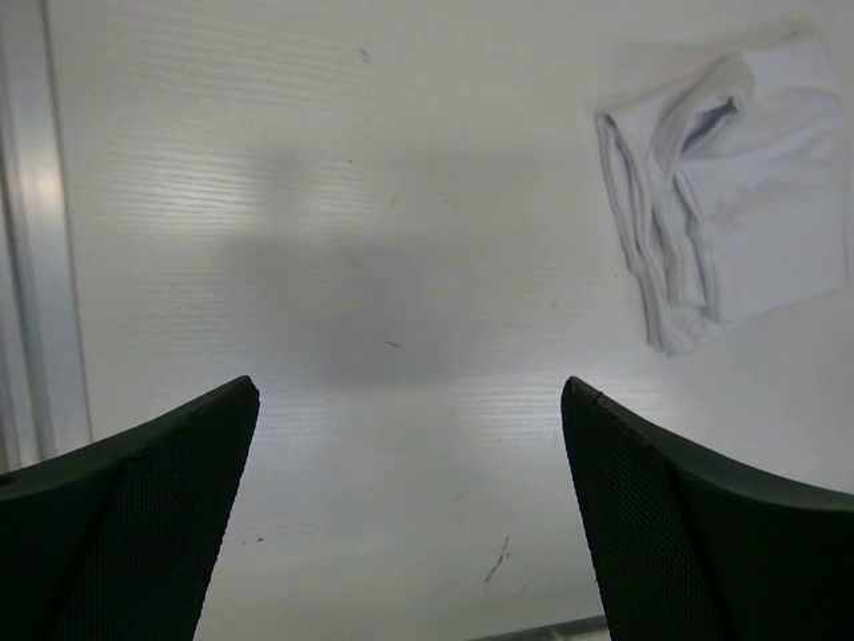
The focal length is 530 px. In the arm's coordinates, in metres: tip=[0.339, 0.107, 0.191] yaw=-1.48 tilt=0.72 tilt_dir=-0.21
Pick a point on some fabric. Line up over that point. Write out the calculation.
Fabric: at (725, 163)
Where the gripper would land: (344, 296)
Gap right in the picture ≈ 0.260 m
Gap up in the picture ≈ 0.087 m
Picture right, in the arm's axes = (cos(yaw), sin(yaw)) = (cos(-1.48), sin(-1.48)) = (0.091, -0.996)
Picture up, in the arm's axes = (-sin(yaw), cos(yaw)) = (0.996, 0.091)
Move = gap right × picture right + gap up × picture up = 0.260 × (0.091, -0.996) + 0.087 × (0.996, 0.091) = (0.110, -0.251) m
New position = tip + move = (0.339, 0.107) + (0.110, -0.251) = (0.449, -0.144) m
Distance to move = √(0.110² + (-0.251)²) = 0.274 m
Already lined up (within 0.02 m)? 0.274 ≥ 0.02, so no
